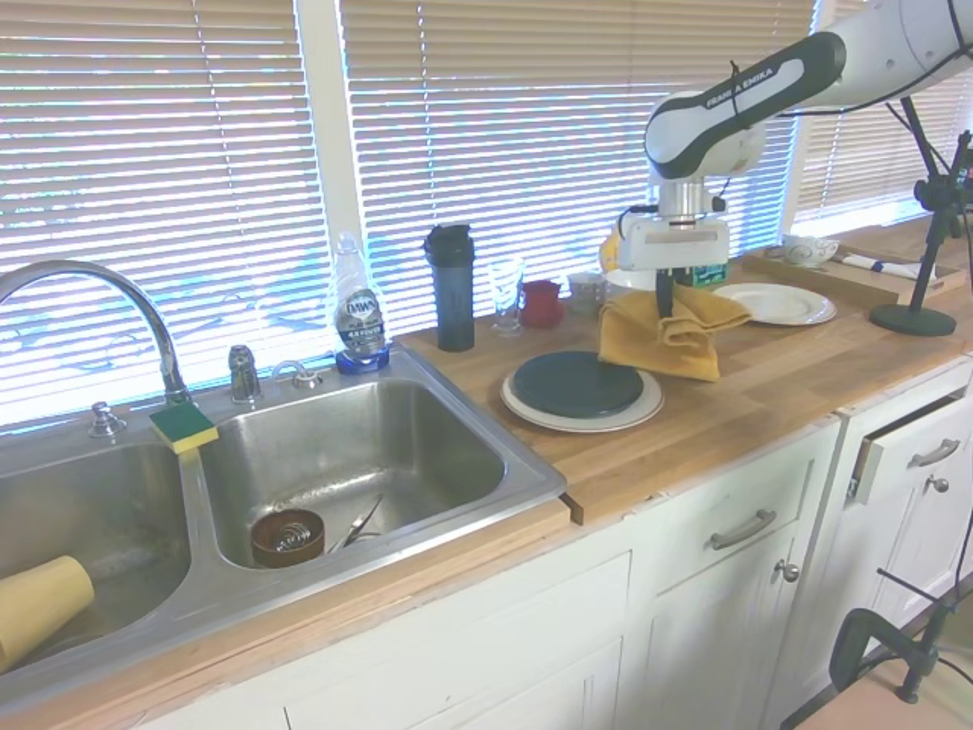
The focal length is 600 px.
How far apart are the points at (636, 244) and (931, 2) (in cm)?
41.8
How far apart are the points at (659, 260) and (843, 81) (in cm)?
33.6
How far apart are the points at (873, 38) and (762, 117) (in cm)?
12.2
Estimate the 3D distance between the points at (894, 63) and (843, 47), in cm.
5.2
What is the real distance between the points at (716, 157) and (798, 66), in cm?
15.1
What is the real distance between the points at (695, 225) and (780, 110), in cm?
25.5
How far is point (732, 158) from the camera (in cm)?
80.6
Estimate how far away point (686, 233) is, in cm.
93.6
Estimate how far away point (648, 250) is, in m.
0.91
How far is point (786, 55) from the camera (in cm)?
65.9
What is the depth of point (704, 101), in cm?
73.5
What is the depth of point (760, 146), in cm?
82.0
